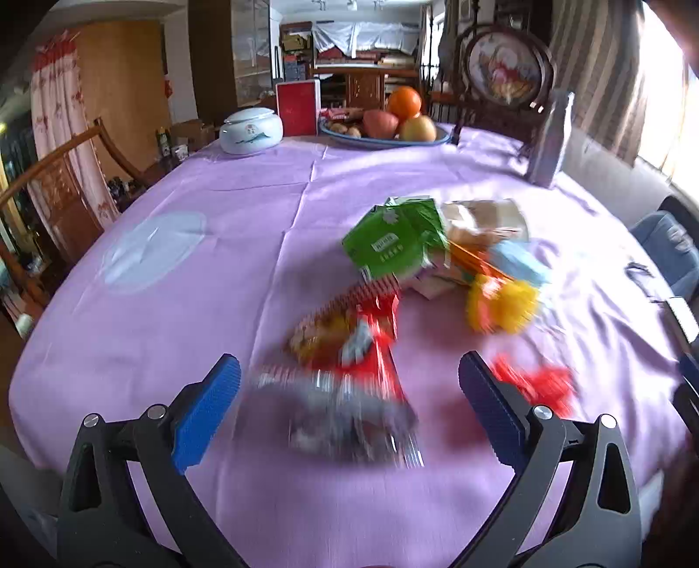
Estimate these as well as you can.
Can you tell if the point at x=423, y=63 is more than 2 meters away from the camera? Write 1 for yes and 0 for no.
1
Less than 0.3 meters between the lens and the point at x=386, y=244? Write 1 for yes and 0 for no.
1
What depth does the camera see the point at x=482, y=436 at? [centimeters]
Around 12.8 centimeters
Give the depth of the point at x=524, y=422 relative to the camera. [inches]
Around 2.3 inches
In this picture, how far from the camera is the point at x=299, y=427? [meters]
Around 0.127 meters
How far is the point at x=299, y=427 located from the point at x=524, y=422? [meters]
Around 0.110 meters
